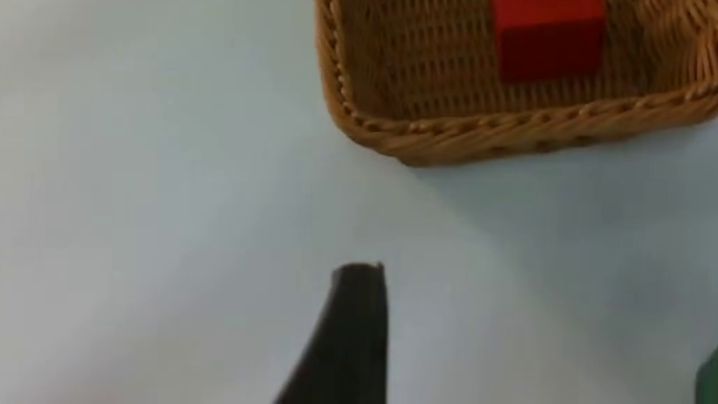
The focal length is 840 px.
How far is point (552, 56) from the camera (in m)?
0.427
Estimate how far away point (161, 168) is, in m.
0.455
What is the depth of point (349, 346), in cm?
9.3
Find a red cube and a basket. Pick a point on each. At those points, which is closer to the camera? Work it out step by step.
Red cube: pixel (549, 14), depth: about 40.6 cm
Basket: pixel (413, 88), depth: about 45.5 cm
Depths: 40.6 < 45.5
Closer to the camera: red cube
